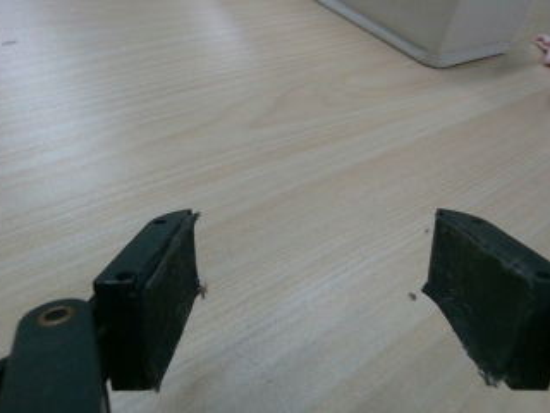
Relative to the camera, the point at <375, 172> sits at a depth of 19.5 centimetres.
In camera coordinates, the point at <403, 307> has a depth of 14.1 centimetres.
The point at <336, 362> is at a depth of 12.3 centimetres.
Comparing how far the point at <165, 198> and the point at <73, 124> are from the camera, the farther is the point at <73, 124>.
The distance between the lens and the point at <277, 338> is 12.7 centimetres.
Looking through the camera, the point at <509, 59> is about 32.8 centimetres away.
